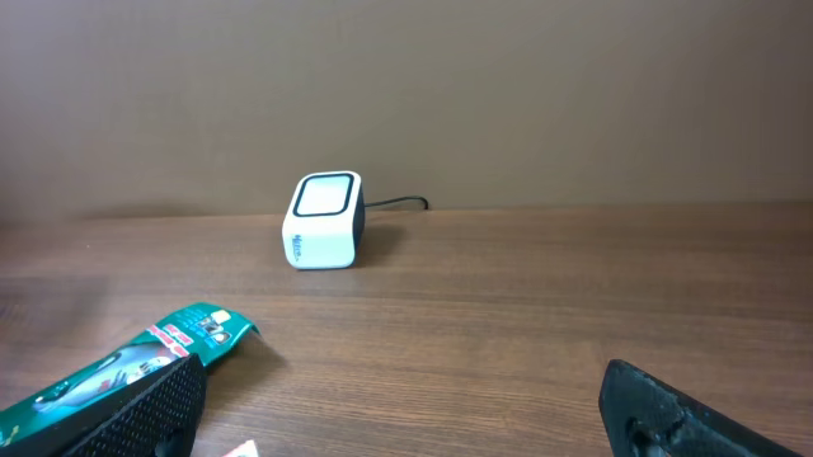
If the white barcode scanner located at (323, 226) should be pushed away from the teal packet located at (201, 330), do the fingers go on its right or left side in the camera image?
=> Left
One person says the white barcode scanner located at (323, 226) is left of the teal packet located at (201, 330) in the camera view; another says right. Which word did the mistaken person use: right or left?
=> Left
